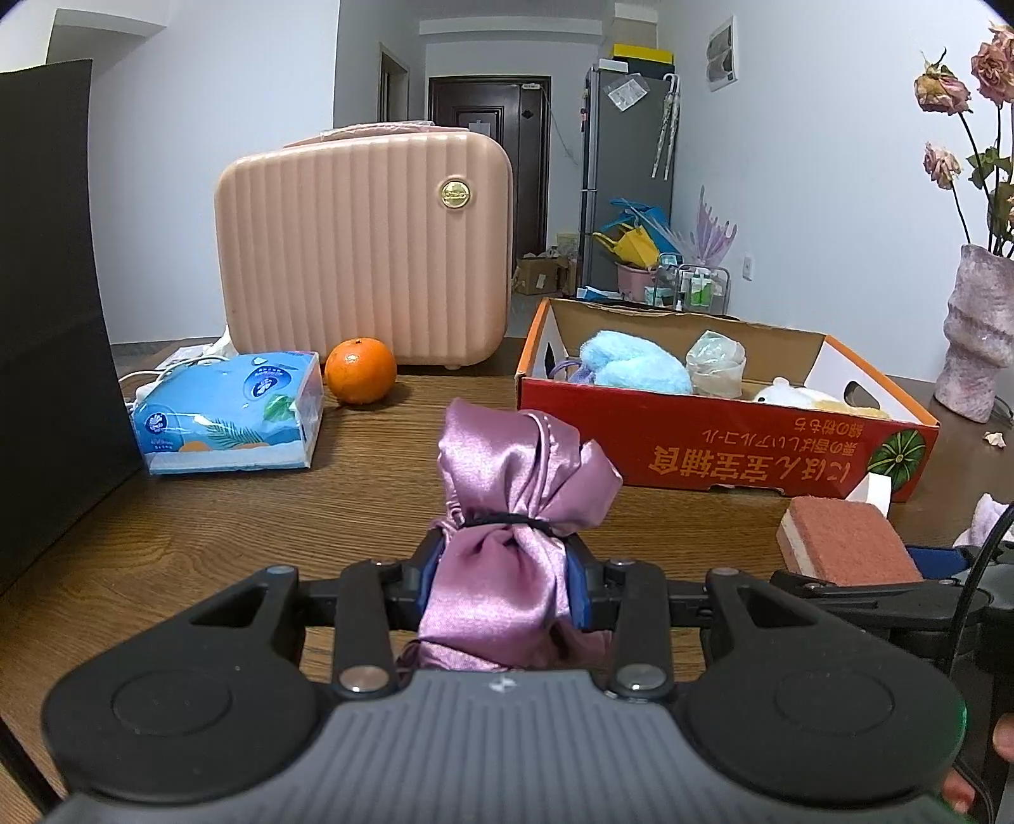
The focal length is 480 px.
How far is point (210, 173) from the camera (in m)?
2.175
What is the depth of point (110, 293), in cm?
252.3
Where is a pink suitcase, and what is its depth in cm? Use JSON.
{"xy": [378, 230], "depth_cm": 39.4}
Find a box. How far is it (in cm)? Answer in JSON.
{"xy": [681, 442], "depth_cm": 28.1}
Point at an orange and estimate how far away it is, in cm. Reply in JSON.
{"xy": [360, 370], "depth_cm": 38.0}
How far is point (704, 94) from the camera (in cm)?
185.3
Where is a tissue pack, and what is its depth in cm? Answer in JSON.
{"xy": [248, 410], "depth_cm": 28.4}
